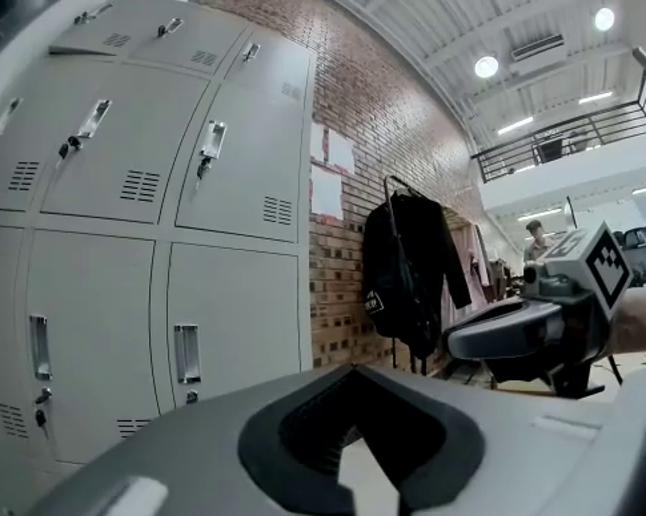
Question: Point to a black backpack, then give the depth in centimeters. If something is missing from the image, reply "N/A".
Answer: (405, 279), 80.7 cm

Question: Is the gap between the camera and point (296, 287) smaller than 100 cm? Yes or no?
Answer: yes

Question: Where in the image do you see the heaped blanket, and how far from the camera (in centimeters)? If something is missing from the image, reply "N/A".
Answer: N/A

